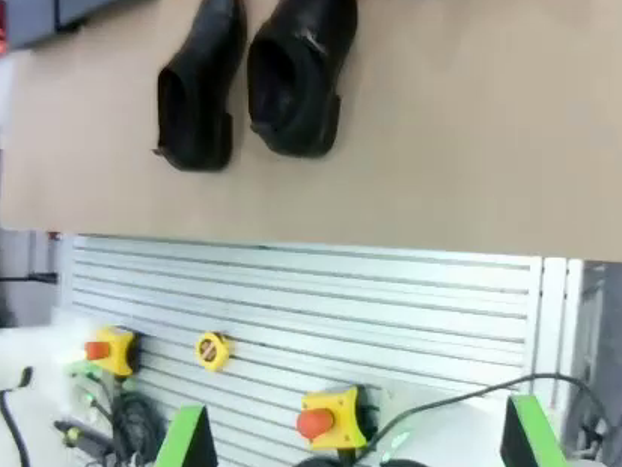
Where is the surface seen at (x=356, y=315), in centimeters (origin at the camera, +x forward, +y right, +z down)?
(74.5, 6.1, 11.2)

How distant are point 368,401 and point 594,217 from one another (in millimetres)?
404

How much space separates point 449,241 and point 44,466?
108.9cm

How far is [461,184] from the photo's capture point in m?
0.534

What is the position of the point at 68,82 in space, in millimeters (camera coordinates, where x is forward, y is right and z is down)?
(940, -458, -286)

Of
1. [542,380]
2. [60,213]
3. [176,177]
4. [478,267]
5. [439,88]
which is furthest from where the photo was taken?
[60,213]

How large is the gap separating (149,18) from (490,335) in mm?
696

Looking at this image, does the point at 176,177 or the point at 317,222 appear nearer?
the point at 317,222

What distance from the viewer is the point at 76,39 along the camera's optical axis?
940 millimetres

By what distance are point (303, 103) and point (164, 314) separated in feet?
1.836

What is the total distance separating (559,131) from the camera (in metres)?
0.480

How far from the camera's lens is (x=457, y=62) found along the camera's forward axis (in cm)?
54.0

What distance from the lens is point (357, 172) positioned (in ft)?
1.969

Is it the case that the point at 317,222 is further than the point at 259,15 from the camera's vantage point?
No

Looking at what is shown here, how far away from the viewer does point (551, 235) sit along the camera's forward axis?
18.98 inches

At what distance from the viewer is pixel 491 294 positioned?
25.30 inches

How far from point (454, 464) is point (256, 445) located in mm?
400

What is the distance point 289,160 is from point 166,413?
574 millimetres

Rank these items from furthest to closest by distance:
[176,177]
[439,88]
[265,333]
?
1. [265,333]
2. [176,177]
3. [439,88]

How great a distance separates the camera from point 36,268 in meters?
2.636

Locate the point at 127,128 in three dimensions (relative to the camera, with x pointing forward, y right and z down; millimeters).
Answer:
(828, -292, -167)

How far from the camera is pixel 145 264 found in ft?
3.282

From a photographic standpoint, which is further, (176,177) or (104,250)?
(104,250)
